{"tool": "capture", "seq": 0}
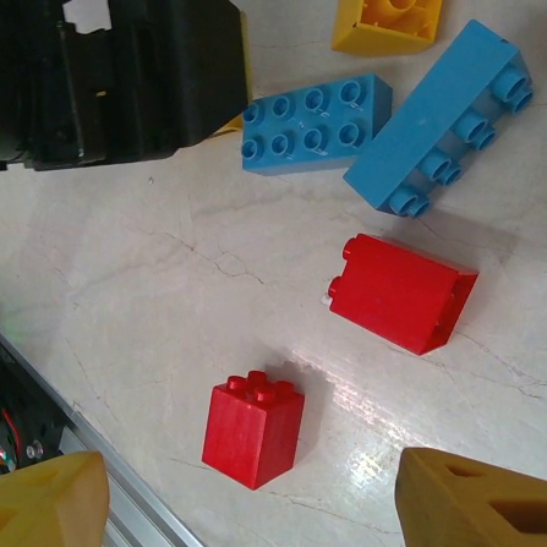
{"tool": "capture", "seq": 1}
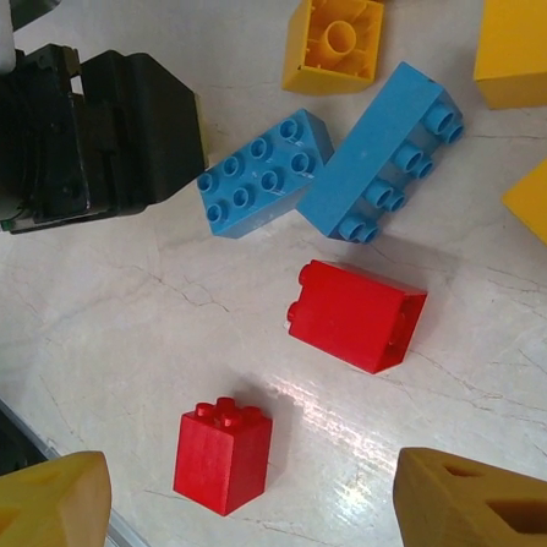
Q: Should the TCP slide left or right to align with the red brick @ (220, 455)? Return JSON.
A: {"value": "left"}
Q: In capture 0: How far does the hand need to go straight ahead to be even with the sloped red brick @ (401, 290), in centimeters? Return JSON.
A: {"value_cm": 8.4}
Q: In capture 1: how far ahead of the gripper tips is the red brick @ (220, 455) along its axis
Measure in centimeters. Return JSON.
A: {"value_cm": 9.2}
